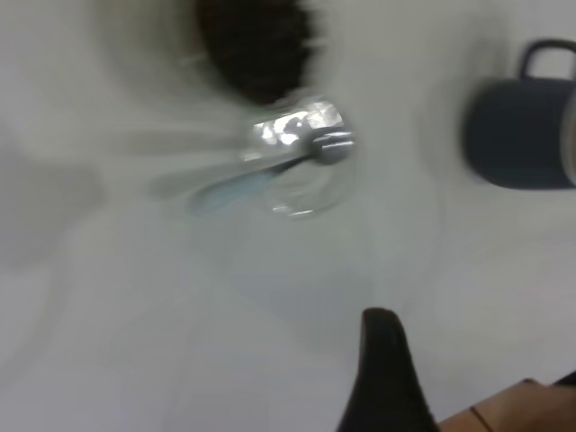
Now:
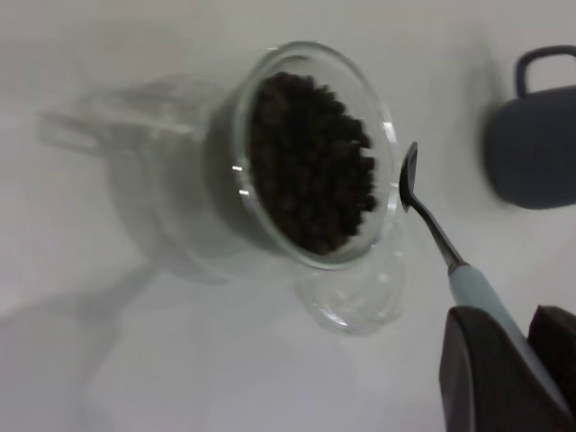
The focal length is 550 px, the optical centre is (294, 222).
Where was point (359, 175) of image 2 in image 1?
[303, 60]
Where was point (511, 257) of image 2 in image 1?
[461, 224]
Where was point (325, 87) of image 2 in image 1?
out of view
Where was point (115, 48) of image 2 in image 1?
out of view
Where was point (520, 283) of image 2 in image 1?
[462, 249]
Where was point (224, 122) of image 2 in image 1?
out of view
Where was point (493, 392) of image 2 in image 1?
on the gripper
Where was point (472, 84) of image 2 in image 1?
[477, 54]
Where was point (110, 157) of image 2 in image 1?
out of view
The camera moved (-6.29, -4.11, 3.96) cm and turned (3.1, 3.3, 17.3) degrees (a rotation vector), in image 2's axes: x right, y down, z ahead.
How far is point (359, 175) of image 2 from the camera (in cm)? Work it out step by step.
In image 1: (303, 60)
Lens distortion: small
Without the rotation = (303, 60) rotated by (-3.1, -3.3, -17.3) degrees = (228, 100)
Shift in x = 228 - 359 = -131 px
Pixels from centre = 228 - 294 = -66 px
Depth = (focal length * move right - pixels from centre * move ahead) / shift = (550 * (-6.29) - (-66) * 3.96) / (-131) = (-3459.5 - (-261.36)) / (-131) = -3198.14 / (-131) = 24.4 cm
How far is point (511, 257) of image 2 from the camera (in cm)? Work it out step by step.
In image 1: (461, 224)
Lens distortion: small
Without the rotation = (461, 224) rotated by (-3.1, -3.3, -17.3) degrees = (425, 209)
Shift in x = 425 - 511 = -86 px
Pixels from centre = 425 - 294 = 131 px
Depth = (focal length * move right - pixels from centre * move ahead) / shift = (550 * (-6.29) - 131 * 3.96) / (-86) = (-3459.5 - 518.76) / (-86) = -3978.26 / (-86) = 46.3 cm
